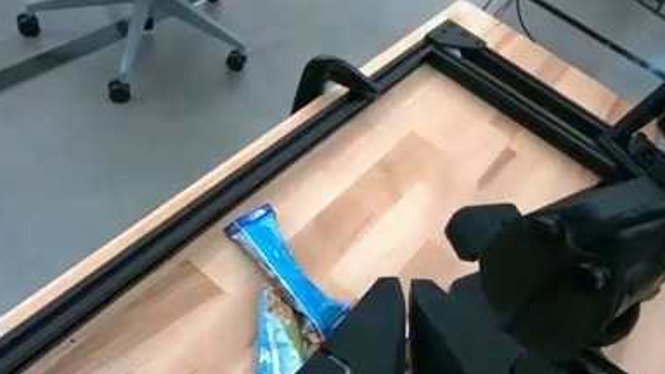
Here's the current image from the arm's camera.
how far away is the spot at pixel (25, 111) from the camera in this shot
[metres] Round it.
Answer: approximately 1.58 m
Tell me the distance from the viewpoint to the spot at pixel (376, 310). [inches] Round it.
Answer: approximately 4 in
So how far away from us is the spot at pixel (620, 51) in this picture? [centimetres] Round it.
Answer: approximately 253 cm
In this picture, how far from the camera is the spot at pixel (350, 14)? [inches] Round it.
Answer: approximately 87 in
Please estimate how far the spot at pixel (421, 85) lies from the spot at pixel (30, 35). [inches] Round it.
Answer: approximately 62 in
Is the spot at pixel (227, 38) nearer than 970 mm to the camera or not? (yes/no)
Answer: no
